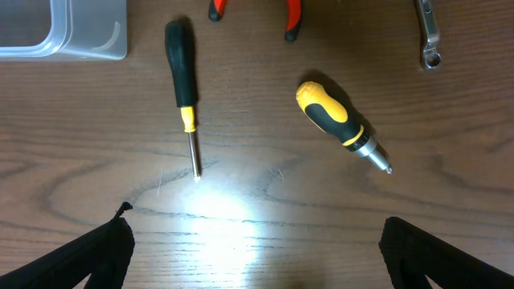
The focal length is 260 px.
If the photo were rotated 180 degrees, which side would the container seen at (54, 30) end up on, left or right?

right

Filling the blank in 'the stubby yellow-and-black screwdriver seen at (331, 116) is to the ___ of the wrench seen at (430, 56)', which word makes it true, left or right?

left

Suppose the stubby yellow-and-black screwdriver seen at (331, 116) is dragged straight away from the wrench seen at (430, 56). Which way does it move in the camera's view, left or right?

left

